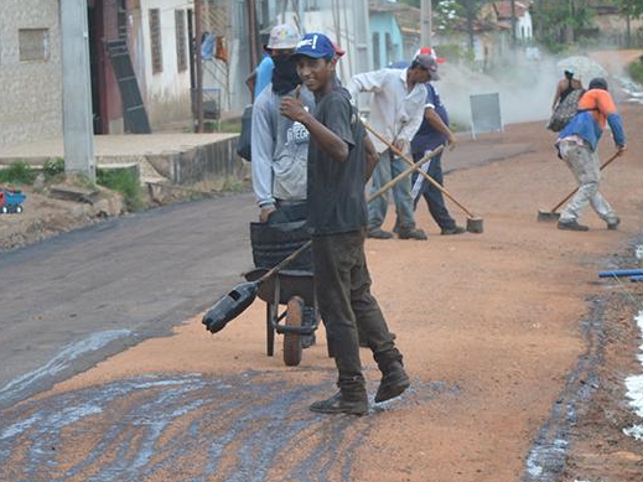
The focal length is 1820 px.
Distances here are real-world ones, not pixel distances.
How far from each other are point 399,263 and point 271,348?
13.9ft

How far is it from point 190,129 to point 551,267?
2072cm

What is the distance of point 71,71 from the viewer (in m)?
21.9

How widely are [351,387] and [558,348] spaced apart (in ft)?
8.44

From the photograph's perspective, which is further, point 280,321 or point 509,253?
point 509,253

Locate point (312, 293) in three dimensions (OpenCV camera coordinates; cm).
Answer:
(-5, 28, 967)

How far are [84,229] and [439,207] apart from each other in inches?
175

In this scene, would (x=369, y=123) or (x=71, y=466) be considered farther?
(x=369, y=123)

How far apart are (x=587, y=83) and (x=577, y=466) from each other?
1066cm

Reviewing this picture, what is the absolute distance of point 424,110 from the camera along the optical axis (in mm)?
15926

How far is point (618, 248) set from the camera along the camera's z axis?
53.0 ft

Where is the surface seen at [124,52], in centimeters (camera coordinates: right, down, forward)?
(-361, -346, 3371)

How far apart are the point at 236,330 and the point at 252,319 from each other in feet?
1.49

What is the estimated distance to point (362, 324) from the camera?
8653 mm

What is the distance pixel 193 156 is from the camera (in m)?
26.0

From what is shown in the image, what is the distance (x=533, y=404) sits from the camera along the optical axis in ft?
30.1

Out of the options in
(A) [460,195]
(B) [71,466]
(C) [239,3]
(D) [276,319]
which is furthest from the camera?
(C) [239,3]

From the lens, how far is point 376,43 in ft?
212

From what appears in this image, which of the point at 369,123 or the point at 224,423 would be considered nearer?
the point at 224,423

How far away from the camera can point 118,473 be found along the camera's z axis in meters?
7.45

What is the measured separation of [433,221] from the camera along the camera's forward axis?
59.7 ft

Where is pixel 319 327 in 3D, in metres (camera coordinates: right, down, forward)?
(-0.01, 0.53, 11.10)

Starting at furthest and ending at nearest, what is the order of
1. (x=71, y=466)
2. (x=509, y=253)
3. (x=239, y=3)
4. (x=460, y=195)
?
(x=239, y=3)
(x=460, y=195)
(x=509, y=253)
(x=71, y=466)
